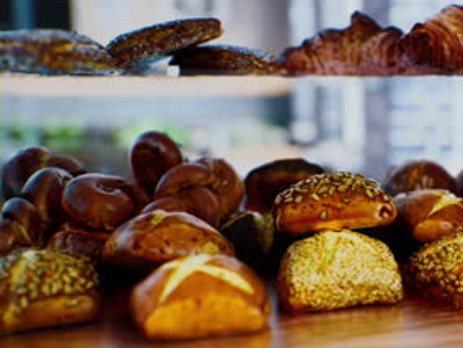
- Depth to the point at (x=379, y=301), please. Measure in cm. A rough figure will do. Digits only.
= 83
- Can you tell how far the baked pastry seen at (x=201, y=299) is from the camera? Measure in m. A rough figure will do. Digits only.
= 0.75
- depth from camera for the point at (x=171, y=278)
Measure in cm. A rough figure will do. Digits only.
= 75
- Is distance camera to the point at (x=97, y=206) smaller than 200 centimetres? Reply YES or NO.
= YES
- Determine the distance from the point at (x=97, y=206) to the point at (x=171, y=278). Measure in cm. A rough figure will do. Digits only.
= 14
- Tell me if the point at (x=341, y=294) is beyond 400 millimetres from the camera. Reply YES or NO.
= YES
